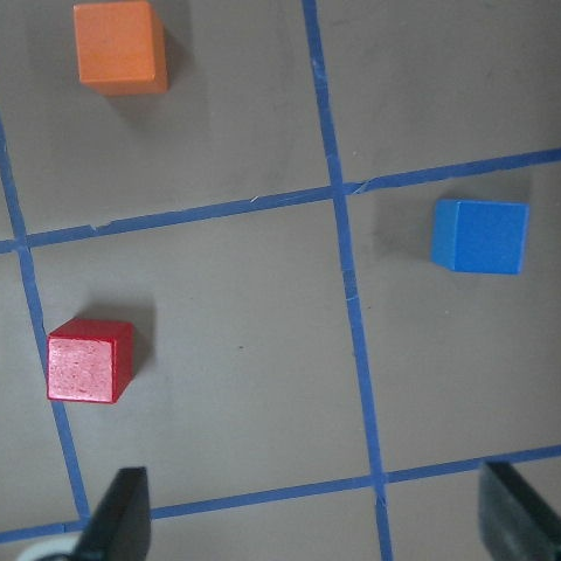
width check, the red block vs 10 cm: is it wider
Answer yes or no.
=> no
